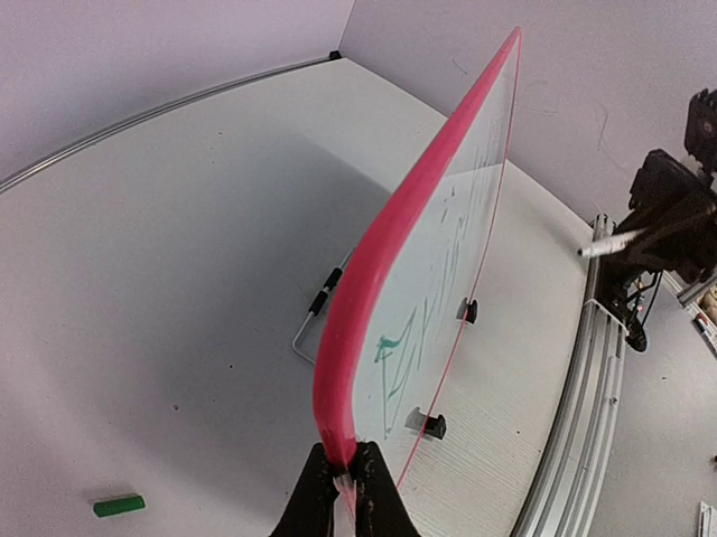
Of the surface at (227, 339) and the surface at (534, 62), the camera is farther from the surface at (534, 62).
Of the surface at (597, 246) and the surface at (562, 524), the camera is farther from the surface at (562, 524).
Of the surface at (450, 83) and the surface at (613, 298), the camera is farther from the surface at (450, 83).
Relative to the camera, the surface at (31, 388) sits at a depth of 10 in.
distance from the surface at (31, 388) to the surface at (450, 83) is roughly 36 in
